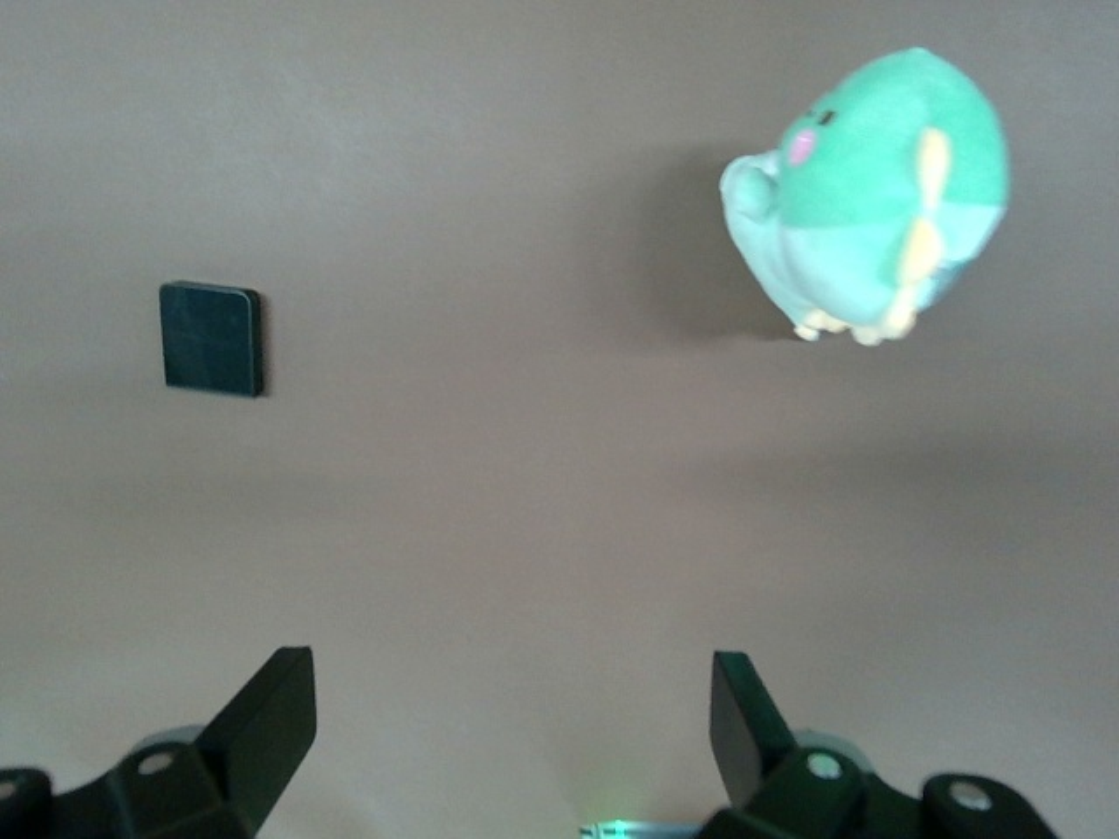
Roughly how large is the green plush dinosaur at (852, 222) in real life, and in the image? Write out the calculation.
Actual size ≈ 16.1 cm
Edges: (762, 289), (998, 116)
Size in pixels = √((998 − 762)² + (289 − 116)²) = 293 px
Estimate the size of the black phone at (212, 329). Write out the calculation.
Actual size ≈ 8.2 cm
Edges: (212, 285), (212, 390)
Size in pixels = 390 − 285 = 105 px
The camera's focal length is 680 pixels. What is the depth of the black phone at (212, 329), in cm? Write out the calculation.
Depth = focal length × actual size ÷ size in pixels = 680 × 8.2 ÷ 105 = 53.1 cm
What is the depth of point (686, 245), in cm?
48.5
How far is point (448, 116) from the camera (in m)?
0.470
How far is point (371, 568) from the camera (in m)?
0.584
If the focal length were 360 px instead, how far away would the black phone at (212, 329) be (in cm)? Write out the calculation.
Depth = focal length × actual size ÷ size in pixels = 360 × 8.2 ÷ 105 = 28.1 cm
